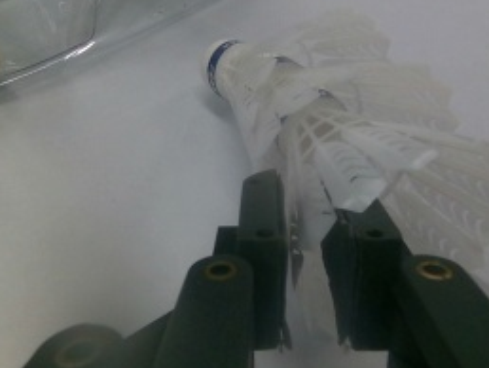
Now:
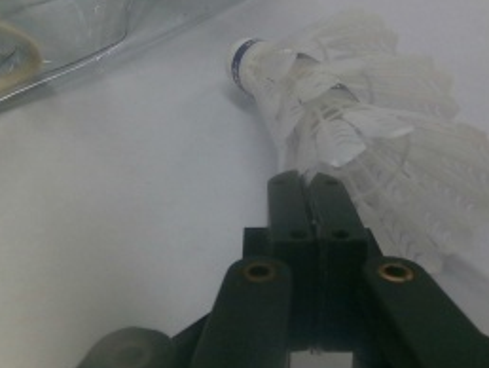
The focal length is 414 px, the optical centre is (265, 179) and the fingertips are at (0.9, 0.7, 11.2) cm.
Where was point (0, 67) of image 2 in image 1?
out of view
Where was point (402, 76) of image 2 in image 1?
[393, 85]
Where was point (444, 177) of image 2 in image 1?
[448, 190]
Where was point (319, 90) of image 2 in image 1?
[300, 99]
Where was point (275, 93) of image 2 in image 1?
[253, 103]
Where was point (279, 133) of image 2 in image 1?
[256, 146]
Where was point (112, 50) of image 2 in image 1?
[80, 50]
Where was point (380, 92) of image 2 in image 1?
[369, 101]
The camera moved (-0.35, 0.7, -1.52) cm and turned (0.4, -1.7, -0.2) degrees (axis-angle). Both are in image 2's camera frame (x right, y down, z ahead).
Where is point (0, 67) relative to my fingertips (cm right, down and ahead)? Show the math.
In image 1: out of view, so can't triangulate
Depth by eye ≈ 23.4 cm
Right of the camera = (x - centre x) * depth / focal length = (0 - 265) * 23.4 / 414 = -15.0 cm
Down from the camera = (y - centre y) * depth / focal length = (67 - 179) * 23.4 / 414 = -6.3 cm
From the fingertips = (right, down, depth) - fingertips = (-15.0, -6.3, 23.4) - (0.9, 0.7, 11.2) = (-15.9, -7.0, 12.2) cm
Is that point where the fingertips would close? no
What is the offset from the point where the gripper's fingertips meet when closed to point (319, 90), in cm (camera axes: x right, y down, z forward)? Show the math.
In image 1: (300, 99)
Lens distortion: small
Corrected for the turn = (300, 99) rotated by (-0.4, 1.7, 0.2) degrees = (313, 102)
Disparity in y = 102 - 90 = 12 px
Pixels from centre = 102 - 179 = -77 px
Depth = (focal length * move down - pixels from centre * move ahead) / disparity = (414 * 0.7 - (-77) * (-1.52)) / 12 = (289.8 - 117.04) / 12 = 172.76 / 12 = 14.4 cm
Right of the camera = (x - centre x) * depth / focal length = (319 - 265) * 14.4 / 414 = 1.9 cm
Down from the camera = (y - centre y) * depth / focal length = (90 - 179) * 14.4 / 414 = -3.1 cm
From the fingertips = (right, down, depth) - fingertips = (1.9, -3.1, 14.4) - (0.9, 0.7, 11.2) = (1.0, -3.8, 3.2) cm
Is that point where the fingertips would close? no
